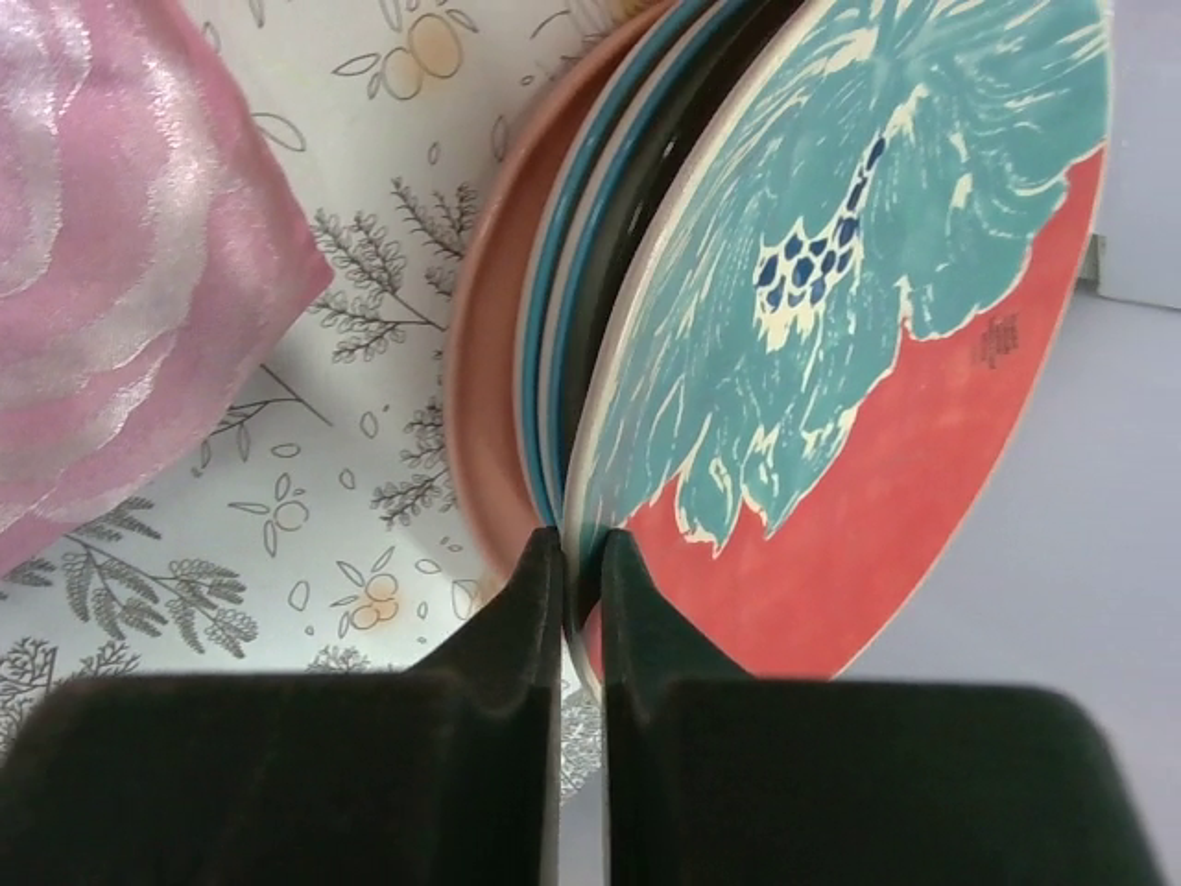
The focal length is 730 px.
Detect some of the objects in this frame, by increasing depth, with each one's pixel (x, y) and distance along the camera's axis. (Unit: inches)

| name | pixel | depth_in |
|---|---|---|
| pink cloth | [155, 251] | 4.6 |
| black plate | [679, 117] | 5.5 |
| blue plate | [630, 133] | 5.6 |
| blue plate | [633, 72] | 5.9 |
| brown plate | [480, 431] | 7.2 |

